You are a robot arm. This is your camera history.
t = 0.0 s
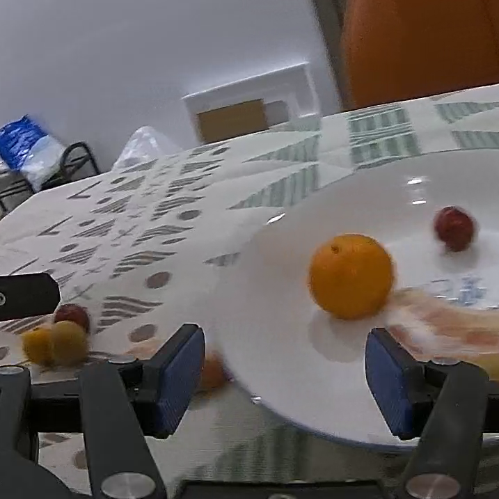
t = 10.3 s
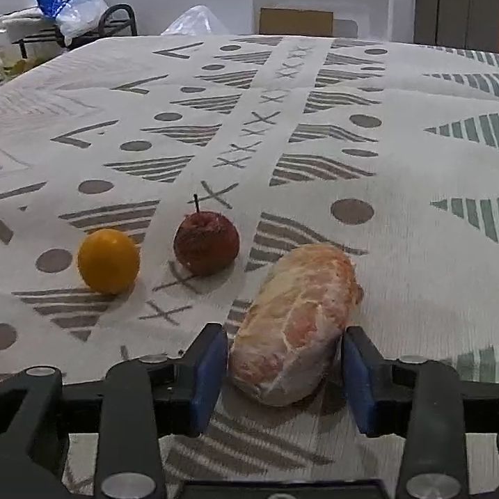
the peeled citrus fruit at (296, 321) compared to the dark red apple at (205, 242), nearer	the peeled citrus fruit
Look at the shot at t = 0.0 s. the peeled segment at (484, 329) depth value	19.6 centimetres
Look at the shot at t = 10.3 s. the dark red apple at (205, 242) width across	2.6 centimetres
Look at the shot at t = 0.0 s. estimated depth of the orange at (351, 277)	25.1 centimetres
